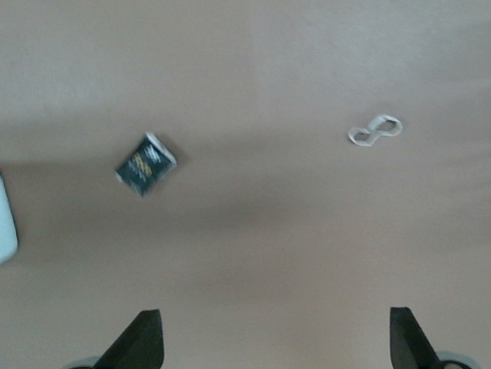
How wide is the black wrapper from the gripper's point of view?
Answer: Approx. 52mm
Give me a length estimate for the black wrapper.
Answer: Approx. 77mm
